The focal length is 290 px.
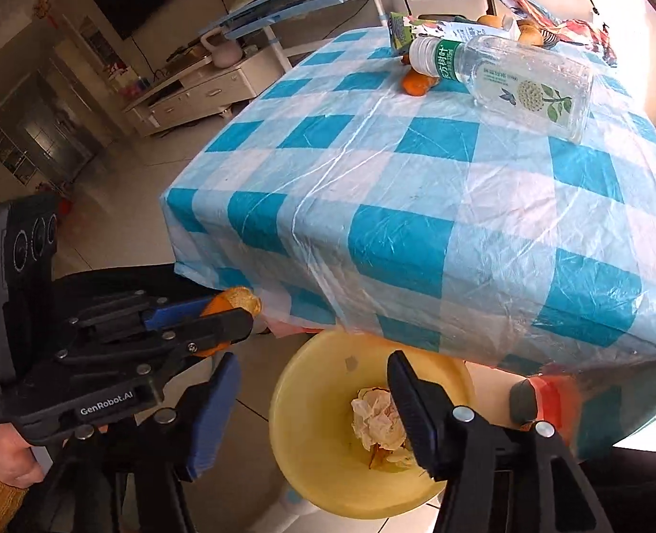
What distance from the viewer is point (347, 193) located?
0.181 meters

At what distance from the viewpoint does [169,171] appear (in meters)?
1.486

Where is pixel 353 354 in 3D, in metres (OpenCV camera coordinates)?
(0.035, 0.117, 0.381)

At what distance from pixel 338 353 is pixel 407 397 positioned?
28.2 cm

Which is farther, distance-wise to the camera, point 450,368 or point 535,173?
point 450,368

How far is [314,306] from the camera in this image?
297 millimetres

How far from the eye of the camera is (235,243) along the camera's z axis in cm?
25.9

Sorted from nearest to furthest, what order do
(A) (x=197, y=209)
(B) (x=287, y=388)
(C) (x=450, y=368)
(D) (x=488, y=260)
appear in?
(D) (x=488, y=260) < (A) (x=197, y=209) < (C) (x=450, y=368) < (B) (x=287, y=388)

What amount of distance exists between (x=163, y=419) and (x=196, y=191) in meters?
0.233

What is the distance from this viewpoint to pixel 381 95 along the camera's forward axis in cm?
25.3

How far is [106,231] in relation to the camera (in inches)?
57.84

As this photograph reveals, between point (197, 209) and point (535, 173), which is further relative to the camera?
point (197, 209)

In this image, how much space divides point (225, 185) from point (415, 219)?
166 mm

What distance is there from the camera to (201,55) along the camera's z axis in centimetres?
123.9

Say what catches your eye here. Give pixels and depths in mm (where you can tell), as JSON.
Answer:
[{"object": "bin", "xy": [314, 443], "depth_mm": 346}, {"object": "clear bottle", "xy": [519, 85]}]

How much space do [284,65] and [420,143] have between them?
1.510 m

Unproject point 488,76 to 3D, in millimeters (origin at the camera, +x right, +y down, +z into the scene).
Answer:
(121, -145, 162)

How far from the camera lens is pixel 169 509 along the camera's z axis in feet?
0.128
